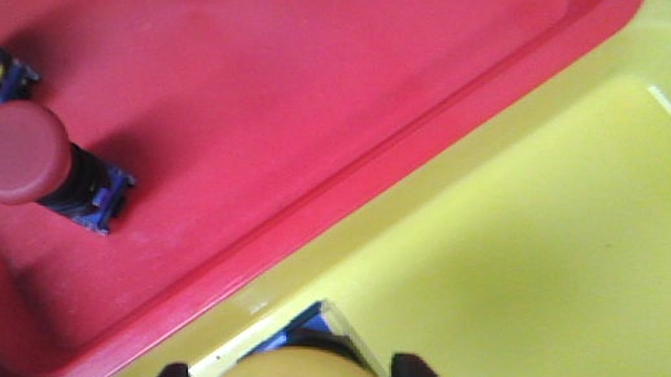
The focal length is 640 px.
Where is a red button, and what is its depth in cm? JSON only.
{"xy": [18, 149], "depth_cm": 22.8}
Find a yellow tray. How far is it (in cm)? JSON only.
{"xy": [533, 262], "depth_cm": 27.5}
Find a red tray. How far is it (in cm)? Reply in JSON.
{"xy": [254, 75], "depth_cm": 30.6}
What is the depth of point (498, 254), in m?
0.277
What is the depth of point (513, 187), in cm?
28.2
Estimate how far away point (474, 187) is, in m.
0.284
